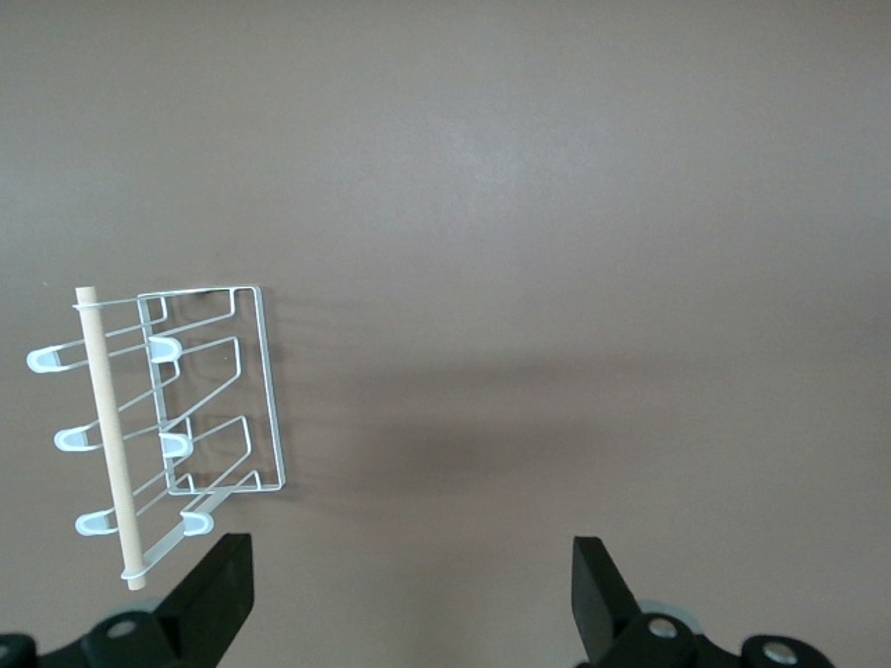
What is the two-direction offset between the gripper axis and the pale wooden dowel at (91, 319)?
left by 0.264 m, up by 0.056 m
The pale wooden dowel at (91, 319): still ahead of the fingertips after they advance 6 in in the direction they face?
yes
